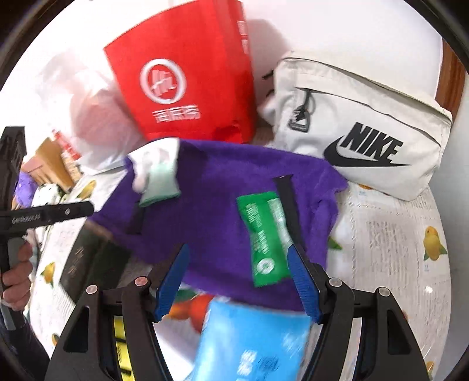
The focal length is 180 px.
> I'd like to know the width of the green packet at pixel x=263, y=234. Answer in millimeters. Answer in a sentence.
The width of the green packet at pixel x=263, y=234 is 47 millimeters.
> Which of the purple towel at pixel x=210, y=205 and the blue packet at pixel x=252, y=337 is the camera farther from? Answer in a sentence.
Seen from the camera, of the purple towel at pixel x=210, y=205 and the blue packet at pixel x=252, y=337 the further one is the purple towel.
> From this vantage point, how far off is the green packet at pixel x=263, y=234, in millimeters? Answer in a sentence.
The green packet at pixel x=263, y=234 has a depth from the camera of 216 millimeters.
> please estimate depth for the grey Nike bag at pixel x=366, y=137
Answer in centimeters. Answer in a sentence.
The grey Nike bag at pixel x=366, y=137 lies at roughly 18.8 centimeters from the camera.
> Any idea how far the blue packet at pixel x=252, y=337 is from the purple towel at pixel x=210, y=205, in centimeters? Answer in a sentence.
Between the blue packet at pixel x=252, y=337 and the purple towel at pixel x=210, y=205, the distance is 18.5 centimeters.
